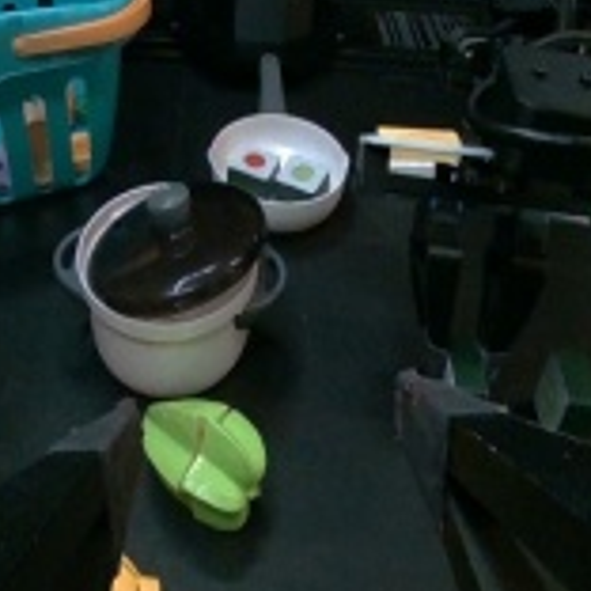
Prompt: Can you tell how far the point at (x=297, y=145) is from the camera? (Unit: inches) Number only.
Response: 21.9

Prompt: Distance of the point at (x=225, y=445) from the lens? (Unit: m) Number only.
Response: 0.321

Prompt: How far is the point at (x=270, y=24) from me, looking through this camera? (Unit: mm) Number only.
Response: 646

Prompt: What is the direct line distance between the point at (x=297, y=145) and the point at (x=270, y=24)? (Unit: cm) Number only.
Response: 14.9

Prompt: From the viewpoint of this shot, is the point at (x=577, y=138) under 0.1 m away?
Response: No

